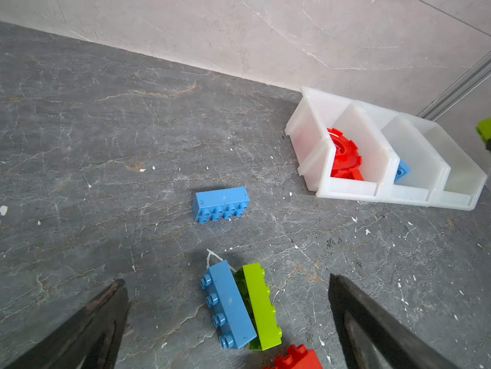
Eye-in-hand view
Query: A robot reported the blue brick at pixel <403, 170> as the less distant object compared with the blue lego at pixel <230, 318>. Was that report accurate?
Result: No
Query: After a horizontal mirror of the image, is the blue lego at pixel <230, 318> found to the right or left of the blue brick at pixel <403, 170>?
Result: Right
Query: If you flipped this picture across its vertical axis, on which side of the blue brick at pixel <403, 170> would the blue lego at pixel <230, 318> be: left or right?
Result: Right
Query: If the blue lego at pixel <230, 318> were moved to exactly where the blue brick at pixel <403, 170> is, would it look smaller in the photo?
Result: Yes
